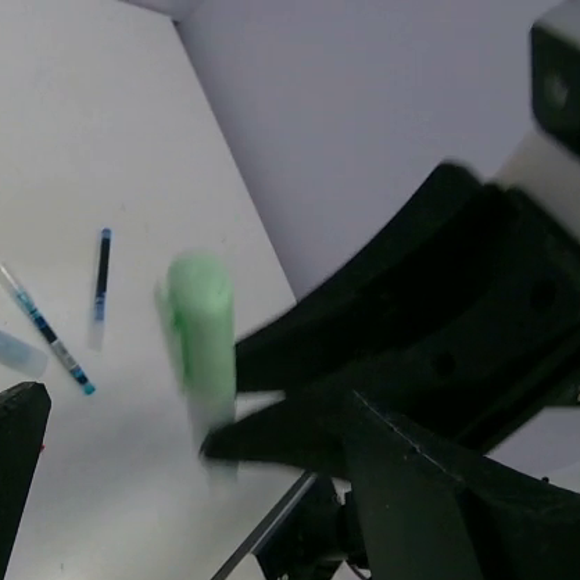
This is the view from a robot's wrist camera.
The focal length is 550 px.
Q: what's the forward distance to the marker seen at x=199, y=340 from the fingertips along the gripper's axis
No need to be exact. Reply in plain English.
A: Ignoring sideways offset, the marker seen at x=199, y=340 is ahead of the fingertips along the tool axis by 0.01 m.
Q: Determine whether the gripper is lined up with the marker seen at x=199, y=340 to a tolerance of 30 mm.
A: Yes.
